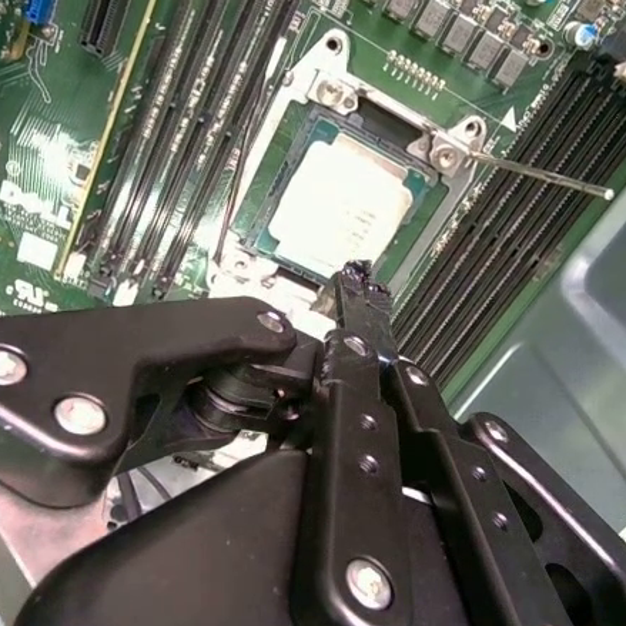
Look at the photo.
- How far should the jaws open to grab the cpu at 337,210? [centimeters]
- 4.3 centimeters
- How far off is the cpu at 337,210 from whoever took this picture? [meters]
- 0.202 meters
